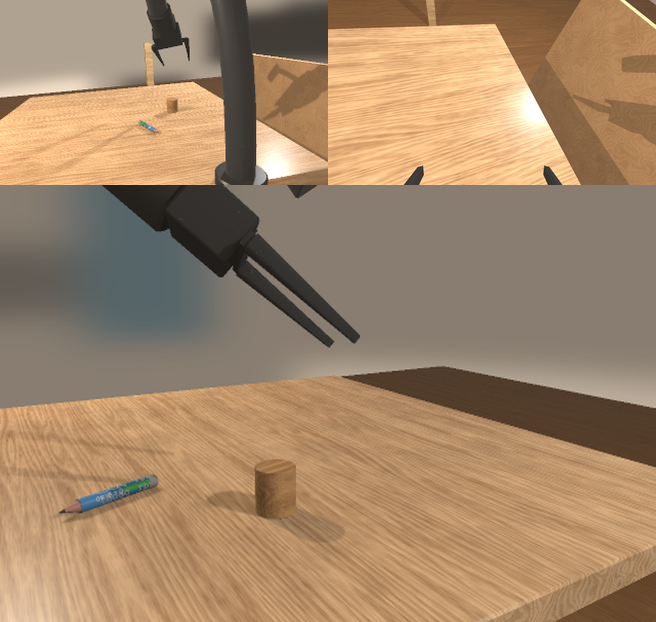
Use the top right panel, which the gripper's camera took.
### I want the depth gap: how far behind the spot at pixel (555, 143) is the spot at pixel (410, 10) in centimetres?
Approximately 144.5 centimeters.

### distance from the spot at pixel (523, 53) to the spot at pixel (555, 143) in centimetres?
Approximately 152.8 centimeters.

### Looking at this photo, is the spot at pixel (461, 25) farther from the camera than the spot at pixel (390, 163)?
Yes.

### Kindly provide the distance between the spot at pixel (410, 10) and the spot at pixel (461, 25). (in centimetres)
Approximately 165.9 centimeters.

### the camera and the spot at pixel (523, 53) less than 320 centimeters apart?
Yes.

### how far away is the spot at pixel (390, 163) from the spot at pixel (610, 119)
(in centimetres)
Approximately 58.7 centimeters.

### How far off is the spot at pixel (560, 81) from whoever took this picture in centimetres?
Approximately 69.4 centimeters.

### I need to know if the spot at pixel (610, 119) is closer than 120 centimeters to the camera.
Yes.

